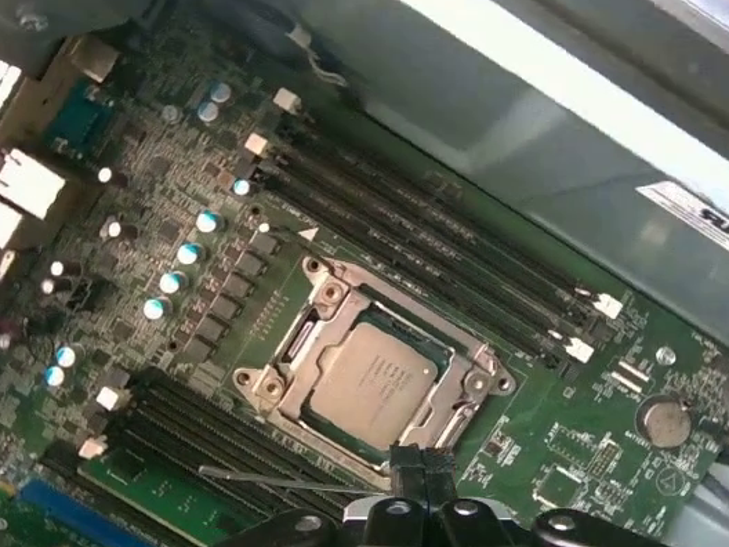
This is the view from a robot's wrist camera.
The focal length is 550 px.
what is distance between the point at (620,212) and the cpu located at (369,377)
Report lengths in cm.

11.9 centimetres.

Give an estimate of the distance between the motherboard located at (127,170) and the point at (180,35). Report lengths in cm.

6.0 centimetres.

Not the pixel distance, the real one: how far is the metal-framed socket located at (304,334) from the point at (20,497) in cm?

13.3 centimetres.

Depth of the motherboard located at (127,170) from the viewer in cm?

23.0 centimetres.

